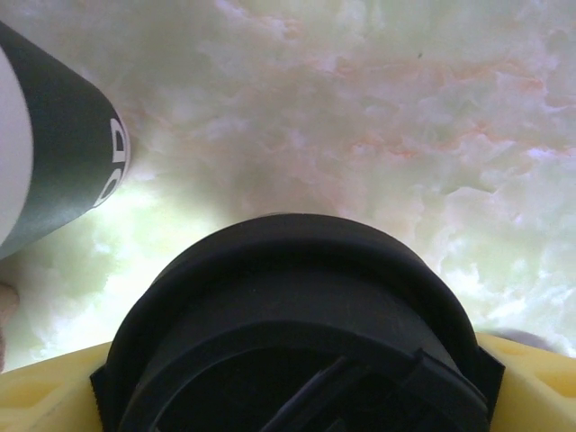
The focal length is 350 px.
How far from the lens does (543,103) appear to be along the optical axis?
184 millimetres

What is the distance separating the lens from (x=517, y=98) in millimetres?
182

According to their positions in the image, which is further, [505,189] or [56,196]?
[505,189]

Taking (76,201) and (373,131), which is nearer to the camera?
(76,201)

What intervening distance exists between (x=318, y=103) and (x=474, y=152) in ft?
0.288

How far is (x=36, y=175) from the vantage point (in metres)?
0.084

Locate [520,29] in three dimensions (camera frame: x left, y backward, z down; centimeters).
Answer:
(-11.7, -17.7, -9.5)

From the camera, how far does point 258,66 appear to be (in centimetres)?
17.0

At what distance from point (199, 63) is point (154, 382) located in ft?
0.488

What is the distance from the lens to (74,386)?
2.76 inches

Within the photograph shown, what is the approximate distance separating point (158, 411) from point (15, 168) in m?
0.059

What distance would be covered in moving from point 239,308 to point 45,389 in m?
0.043

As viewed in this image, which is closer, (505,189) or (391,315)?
(391,315)

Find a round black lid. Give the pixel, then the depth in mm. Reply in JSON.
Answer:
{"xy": [288, 324], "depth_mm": 59}

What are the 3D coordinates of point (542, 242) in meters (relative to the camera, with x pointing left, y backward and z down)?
(-0.143, -0.197, 0.015)

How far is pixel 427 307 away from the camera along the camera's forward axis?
77 mm

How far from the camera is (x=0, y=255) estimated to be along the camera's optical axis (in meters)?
0.092

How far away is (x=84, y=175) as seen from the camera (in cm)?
11.5
